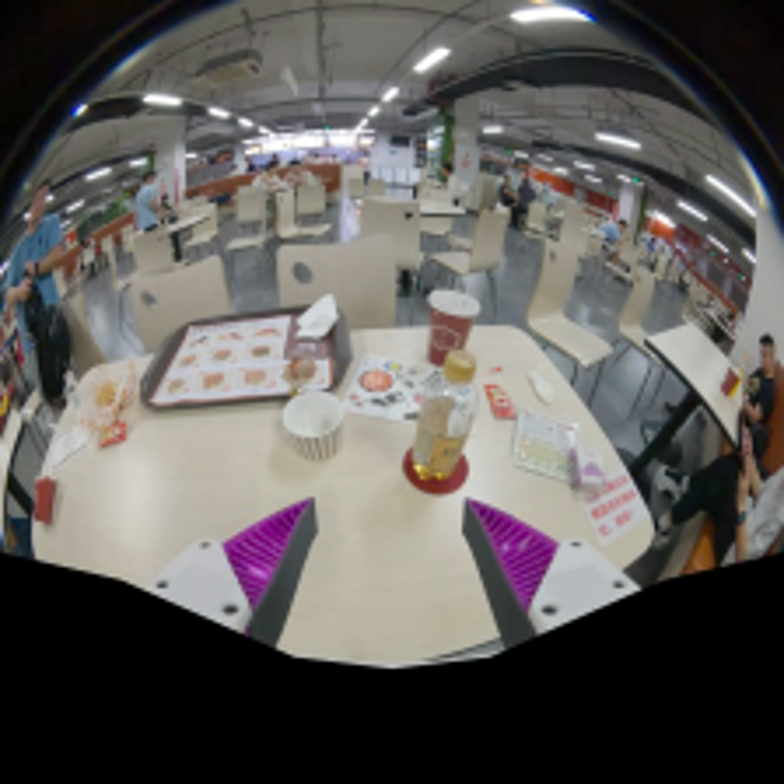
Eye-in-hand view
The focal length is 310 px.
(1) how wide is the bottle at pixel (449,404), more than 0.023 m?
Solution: yep
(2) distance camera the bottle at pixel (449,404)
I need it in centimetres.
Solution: 29.5 cm
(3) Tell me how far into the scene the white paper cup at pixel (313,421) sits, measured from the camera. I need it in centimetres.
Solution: 40.3 cm
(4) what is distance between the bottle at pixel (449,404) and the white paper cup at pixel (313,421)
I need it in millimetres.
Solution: 198 mm
